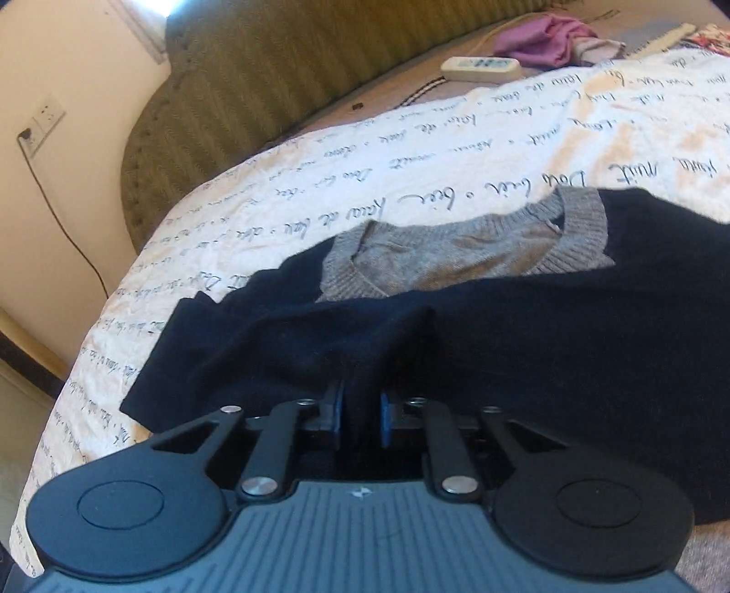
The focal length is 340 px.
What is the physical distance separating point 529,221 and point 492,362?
106mm

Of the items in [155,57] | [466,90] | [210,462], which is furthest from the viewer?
[155,57]

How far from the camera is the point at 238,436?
76 mm

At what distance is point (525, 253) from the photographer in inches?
6.85

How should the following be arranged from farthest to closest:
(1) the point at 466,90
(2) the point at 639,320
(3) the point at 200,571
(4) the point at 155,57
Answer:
(4) the point at 155,57 > (1) the point at 466,90 > (2) the point at 639,320 > (3) the point at 200,571

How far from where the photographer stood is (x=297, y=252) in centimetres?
30.2

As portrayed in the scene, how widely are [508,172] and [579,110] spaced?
0.119 meters

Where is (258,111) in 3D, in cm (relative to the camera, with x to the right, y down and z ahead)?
(-26.3, -50.1, 74.2)

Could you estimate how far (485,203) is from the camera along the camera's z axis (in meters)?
0.223

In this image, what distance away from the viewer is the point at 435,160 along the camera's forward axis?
0.920 ft

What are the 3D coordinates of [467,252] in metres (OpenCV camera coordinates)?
(0.063, -0.033, 0.194)

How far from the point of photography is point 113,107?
589 millimetres

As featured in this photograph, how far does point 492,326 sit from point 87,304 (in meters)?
1.031

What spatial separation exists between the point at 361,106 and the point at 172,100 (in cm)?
47.3

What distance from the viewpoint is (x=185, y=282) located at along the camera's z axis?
15.20 inches

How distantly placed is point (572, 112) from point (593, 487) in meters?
0.316

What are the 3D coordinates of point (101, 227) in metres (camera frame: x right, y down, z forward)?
(-0.698, -0.214, 0.704)

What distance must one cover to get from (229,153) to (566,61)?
78.9cm

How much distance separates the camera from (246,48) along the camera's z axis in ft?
2.082

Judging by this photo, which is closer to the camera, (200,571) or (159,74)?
(200,571)

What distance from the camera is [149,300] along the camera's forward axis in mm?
427

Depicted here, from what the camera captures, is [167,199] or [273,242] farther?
[167,199]

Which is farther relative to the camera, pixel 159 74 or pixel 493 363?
pixel 159 74
